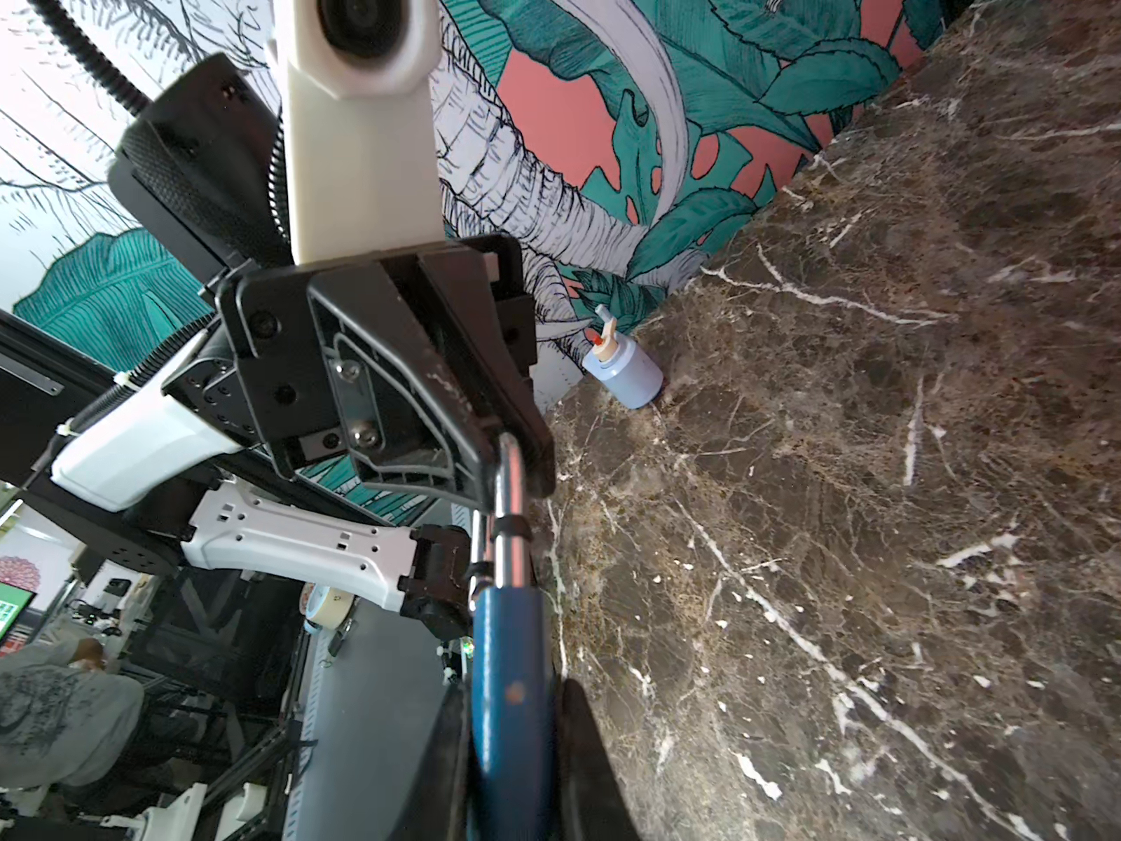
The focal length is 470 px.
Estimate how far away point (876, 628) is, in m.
0.30
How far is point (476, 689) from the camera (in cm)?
7.6
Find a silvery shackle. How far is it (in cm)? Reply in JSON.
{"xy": [509, 496], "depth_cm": 9.0}
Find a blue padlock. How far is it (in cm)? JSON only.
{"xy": [509, 654], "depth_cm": 7.5}
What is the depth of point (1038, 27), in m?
0.43
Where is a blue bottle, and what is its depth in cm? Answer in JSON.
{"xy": [629, 368], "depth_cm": 51.7}
